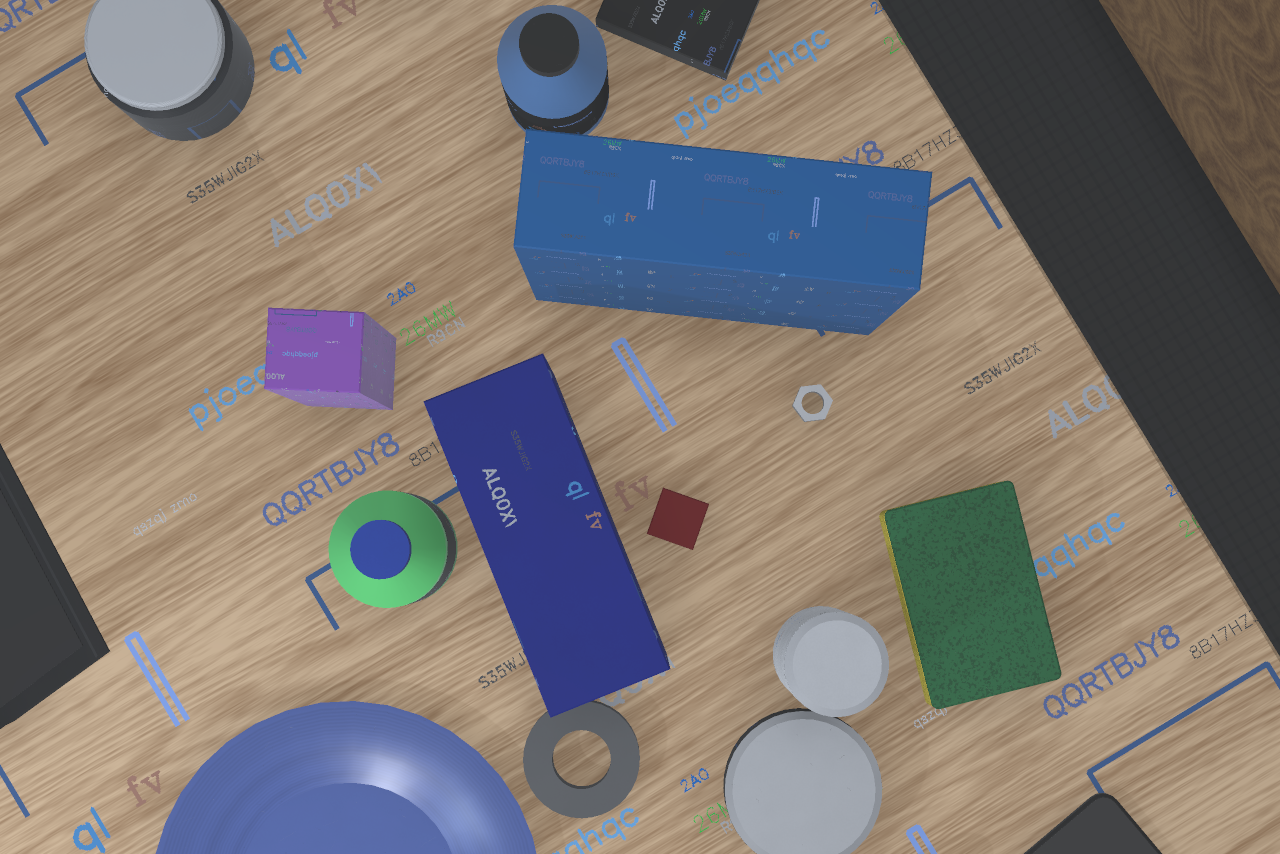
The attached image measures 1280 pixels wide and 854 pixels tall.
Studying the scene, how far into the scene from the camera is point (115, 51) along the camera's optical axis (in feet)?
4.901

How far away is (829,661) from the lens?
146.0 centimetres

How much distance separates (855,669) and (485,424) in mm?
229

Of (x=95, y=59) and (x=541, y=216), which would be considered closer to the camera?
(x=541, y=216)

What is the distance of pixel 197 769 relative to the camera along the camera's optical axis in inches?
62.65

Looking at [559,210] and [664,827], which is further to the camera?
[664,827]

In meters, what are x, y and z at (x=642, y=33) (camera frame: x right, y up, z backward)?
(0.001, 0.215, -1.581)

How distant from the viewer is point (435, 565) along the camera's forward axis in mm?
1493

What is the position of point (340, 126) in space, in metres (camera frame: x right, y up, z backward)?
(-0.166, 0.167, -1.605)

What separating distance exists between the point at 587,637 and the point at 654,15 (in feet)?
1.233

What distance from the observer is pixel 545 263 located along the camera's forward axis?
1.372m

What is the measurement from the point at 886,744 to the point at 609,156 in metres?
0.438

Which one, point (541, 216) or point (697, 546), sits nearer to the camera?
point (541, 216)

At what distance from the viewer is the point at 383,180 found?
5.261 ft

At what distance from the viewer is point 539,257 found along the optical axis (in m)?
1.345

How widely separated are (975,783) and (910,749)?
1.59 inches

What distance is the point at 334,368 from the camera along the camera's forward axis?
1.411 meters
